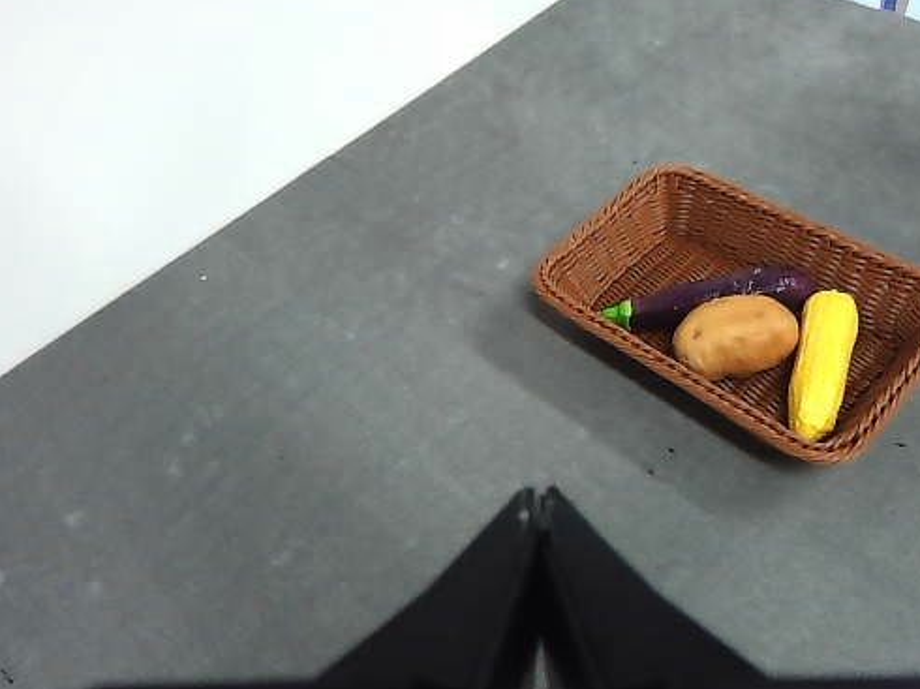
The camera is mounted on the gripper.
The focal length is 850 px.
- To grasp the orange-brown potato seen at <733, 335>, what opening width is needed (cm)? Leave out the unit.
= 6.2
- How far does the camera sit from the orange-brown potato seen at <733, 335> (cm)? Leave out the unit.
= 63.8
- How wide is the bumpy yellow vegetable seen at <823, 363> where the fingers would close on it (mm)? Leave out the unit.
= 38
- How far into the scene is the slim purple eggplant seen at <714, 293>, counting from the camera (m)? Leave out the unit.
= 0.685
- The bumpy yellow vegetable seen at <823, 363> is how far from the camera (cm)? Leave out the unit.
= 62.3
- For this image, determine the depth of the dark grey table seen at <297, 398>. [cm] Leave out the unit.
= 72.5
